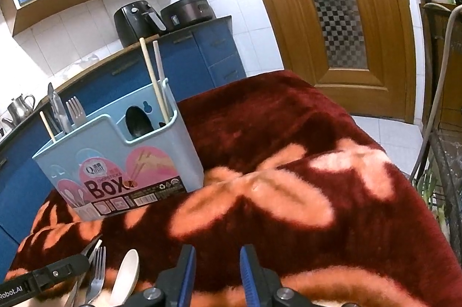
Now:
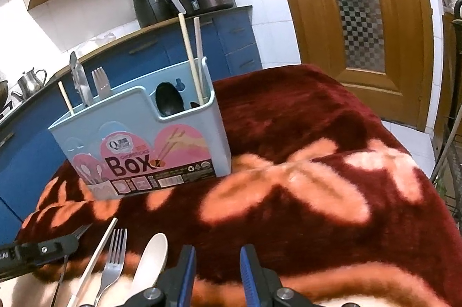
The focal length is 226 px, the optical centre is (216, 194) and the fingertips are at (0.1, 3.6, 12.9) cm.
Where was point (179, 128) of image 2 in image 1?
[145, 150]
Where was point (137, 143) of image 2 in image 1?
[110, 167]
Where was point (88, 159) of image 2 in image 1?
[70, 184]
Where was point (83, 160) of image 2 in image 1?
[65, 185]
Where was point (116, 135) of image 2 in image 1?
[90, 160]
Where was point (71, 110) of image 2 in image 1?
[53, 138]
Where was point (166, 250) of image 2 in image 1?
[138, 265]
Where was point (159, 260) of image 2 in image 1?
[132, 275]
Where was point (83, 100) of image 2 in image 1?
[63, 128]
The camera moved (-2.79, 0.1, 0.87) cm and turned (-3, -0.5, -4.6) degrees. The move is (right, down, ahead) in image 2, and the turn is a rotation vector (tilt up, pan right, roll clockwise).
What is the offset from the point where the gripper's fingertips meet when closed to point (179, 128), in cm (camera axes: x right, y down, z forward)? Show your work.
Match in image 1: (145, 150)
Lens distortion: too large to triangulate
Depth by eye: about 19.3 cm
Right of the camera: about -3.3 cm
Down from the camera: about -5.9 cm
Offset = (right, down, depth) - fingertips = (-3.3, -5.9, 19.3) - (0.1, 3.6, 12.9) = (-3.4, -9.5, 6.4) cm
Would closing now pinch that exact spot? no
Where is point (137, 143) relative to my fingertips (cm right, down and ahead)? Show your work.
Match in image 1: (110, 167)
Lens distortion: too large to triangulate
Depth by eye: about 20.1 cm
Right of the camera: about -7.5 cm
Down from the camera: about -4.8 cm
Offset = (right, down, depth) - fingertips = (-7.5, -4.8, 20.1) - (0.1, 3.6, 12.9) = (-7.6, -8.4, 7.2) cm
Would closing now pinch that exact spot? no
